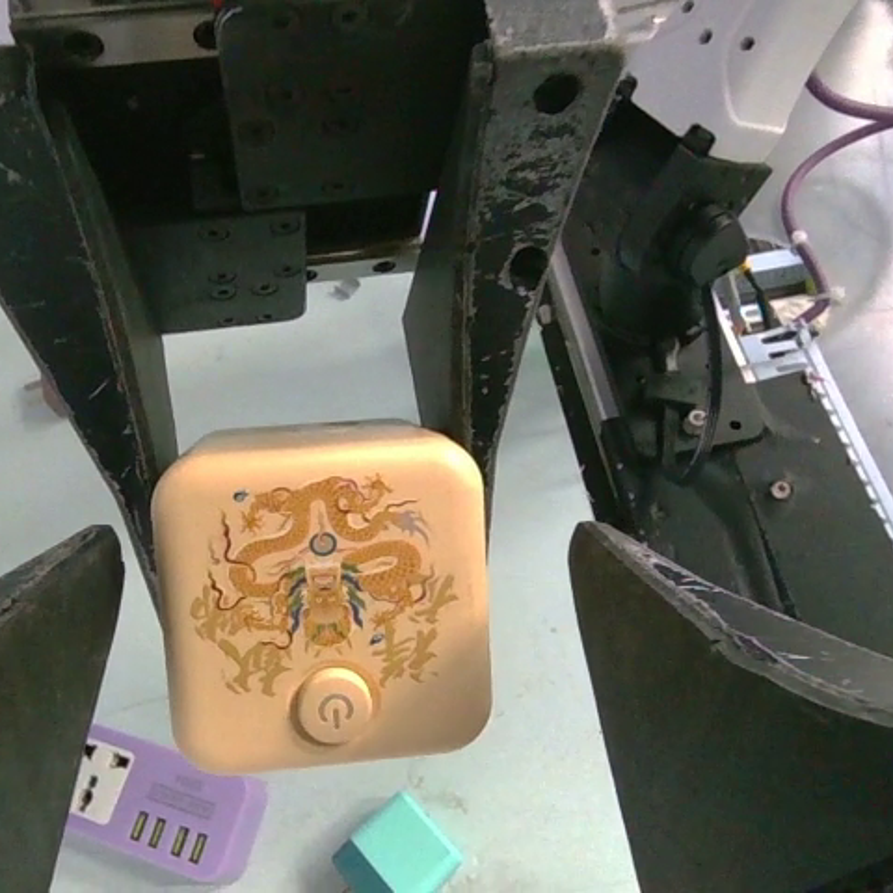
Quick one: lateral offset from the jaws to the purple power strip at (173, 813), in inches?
3.3 inches left.
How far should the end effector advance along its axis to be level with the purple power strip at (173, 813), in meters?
0.023 meters.
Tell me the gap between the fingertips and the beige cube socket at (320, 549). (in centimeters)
1.6 centimeters.
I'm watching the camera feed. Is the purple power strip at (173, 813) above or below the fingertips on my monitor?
Below.
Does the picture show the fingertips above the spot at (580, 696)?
Yes.
